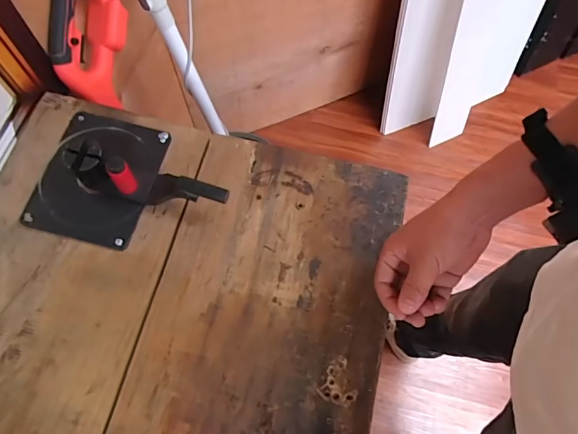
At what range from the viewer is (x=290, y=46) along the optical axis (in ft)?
4.058

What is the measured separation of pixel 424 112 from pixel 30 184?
1.683 m

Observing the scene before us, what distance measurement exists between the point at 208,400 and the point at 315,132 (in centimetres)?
117.2

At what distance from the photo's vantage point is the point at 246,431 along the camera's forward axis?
511mm

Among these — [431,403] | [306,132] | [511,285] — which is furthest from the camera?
[306,132]

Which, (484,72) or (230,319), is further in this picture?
(484,72)

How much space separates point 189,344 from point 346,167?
33.7cm

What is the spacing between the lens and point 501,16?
6.012ft

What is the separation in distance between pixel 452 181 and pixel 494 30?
87.7 centimetres

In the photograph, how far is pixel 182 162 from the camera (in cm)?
64.7

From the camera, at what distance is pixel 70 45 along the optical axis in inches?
27.04

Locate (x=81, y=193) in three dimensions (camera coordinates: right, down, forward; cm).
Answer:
(-30.2, -3.4, 61.8)

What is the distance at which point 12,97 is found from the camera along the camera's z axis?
629mm

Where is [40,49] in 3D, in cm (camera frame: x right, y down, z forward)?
(-38.4, -25.9, 65.8)

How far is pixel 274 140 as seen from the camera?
1518mm

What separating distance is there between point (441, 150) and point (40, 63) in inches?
50.18

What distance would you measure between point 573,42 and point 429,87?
1.714ft

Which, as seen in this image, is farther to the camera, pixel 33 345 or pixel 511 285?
pixel 511 285

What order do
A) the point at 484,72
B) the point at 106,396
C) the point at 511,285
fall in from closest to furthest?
the point at 106,396, the point at 511,285, the point at 484,72

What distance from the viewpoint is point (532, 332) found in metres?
0.490

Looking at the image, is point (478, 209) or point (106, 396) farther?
point (106, 396)

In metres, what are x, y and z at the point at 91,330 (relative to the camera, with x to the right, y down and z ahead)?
(-0.259, 0.148, 0.556)

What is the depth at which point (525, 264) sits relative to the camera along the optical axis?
62.5cm
